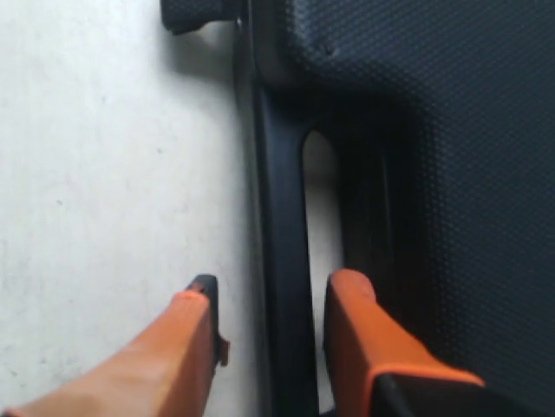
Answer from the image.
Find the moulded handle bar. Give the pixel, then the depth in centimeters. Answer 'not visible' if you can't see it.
<283, 217>, 11.4 centimeters
